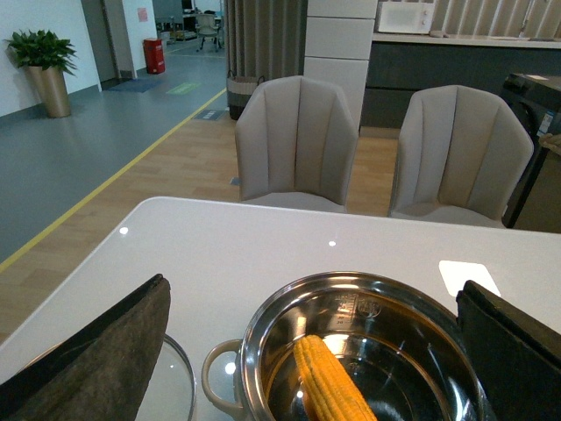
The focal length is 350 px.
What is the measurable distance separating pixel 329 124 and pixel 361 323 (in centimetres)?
107.2

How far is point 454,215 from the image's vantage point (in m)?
1.396

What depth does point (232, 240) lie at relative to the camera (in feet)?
2.395

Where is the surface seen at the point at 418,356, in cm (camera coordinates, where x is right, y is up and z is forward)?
(15.8, -16.1, 39.4)

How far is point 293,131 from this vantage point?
1.432 meters

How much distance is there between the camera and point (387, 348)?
415mm

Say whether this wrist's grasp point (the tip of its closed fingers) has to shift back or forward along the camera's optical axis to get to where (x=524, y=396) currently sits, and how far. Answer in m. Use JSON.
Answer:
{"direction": "back", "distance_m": 0.025}

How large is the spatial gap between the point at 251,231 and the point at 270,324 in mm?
394

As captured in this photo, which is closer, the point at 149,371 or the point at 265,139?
the point at 149,371

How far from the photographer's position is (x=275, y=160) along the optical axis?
147.2cm

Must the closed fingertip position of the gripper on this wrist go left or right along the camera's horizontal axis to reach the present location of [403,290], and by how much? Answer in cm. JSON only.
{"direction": "right", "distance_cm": 13.7}

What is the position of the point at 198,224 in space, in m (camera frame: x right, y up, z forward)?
(-0.180, -0.021, 0.778)

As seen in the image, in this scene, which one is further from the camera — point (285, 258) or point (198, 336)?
point (285, 258)

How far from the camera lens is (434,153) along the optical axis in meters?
1.357

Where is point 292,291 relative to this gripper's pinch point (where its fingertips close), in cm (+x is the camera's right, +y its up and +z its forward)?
(0.6, -6.7, 30.0)

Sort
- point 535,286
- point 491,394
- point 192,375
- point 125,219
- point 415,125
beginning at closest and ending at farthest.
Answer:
point 491,394 < point 192,375 < point 535,286 < point 125,219 < point 415,125

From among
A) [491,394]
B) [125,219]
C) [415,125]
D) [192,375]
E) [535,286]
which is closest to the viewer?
[491,394]

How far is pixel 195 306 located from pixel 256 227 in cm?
25.1

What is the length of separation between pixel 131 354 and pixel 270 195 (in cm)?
144.3

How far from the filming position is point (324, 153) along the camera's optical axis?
4.666 ft

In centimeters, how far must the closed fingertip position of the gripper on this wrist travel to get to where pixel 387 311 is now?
34.4

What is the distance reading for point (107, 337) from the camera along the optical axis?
0.072 meters

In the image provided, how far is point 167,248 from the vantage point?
2.303 feet

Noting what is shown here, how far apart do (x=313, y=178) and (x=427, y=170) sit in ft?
1.499

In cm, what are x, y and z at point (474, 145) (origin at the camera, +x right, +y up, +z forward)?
(74.8, 26.7, 133.1)

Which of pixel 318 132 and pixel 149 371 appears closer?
pixel 149 371
